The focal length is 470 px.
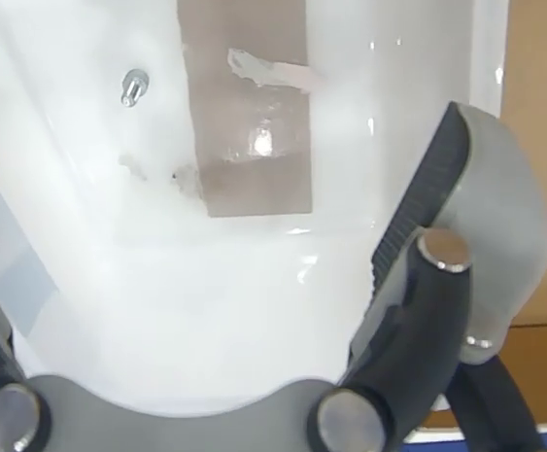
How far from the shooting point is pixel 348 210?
289mm

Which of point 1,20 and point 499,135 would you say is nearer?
point 499,135

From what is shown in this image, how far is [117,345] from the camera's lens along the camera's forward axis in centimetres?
38.7

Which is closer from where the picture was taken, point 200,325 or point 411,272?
point 411,272

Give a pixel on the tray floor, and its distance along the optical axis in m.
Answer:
[82, 25], 0.195 m

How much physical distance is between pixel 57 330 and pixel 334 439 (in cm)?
35.2

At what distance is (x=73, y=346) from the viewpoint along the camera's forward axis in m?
0.386

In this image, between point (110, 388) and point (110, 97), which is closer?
point (110, 97)

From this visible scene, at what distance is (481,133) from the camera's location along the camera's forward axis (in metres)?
0.101

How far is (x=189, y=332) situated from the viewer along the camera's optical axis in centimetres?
37.3

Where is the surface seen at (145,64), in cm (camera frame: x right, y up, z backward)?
(-5.8, 7.8, -21.3)

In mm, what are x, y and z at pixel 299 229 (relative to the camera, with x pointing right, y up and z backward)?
(18, 0, -299)

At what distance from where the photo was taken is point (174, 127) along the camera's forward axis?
241mm

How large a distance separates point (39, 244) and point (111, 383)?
0.586 ft

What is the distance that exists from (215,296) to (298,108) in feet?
0.526

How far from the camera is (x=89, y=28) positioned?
19.6 centimetres

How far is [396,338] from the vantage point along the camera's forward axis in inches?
3.20

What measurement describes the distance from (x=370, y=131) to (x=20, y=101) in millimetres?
184
